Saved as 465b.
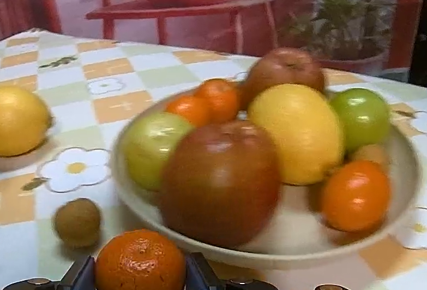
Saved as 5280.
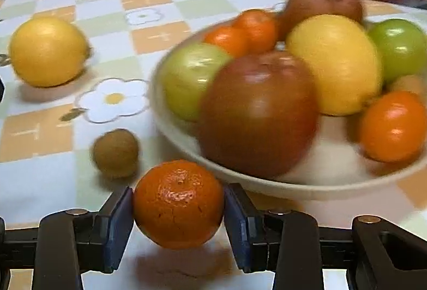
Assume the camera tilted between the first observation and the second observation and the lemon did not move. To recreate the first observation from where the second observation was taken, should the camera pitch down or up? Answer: Up
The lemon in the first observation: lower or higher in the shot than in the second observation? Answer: Lower
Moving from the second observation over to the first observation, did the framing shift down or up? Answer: Up
